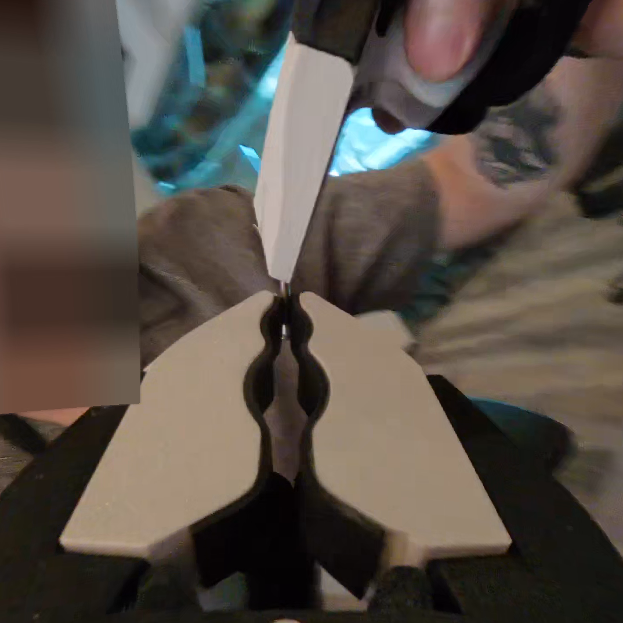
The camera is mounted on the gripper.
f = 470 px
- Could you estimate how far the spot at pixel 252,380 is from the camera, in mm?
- 94 mm
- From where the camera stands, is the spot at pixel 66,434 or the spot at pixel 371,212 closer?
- The spot at pixel 66,434
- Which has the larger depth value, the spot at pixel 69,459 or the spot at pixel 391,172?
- The spot at pixel 391,172
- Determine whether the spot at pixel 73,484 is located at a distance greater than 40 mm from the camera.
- Yes
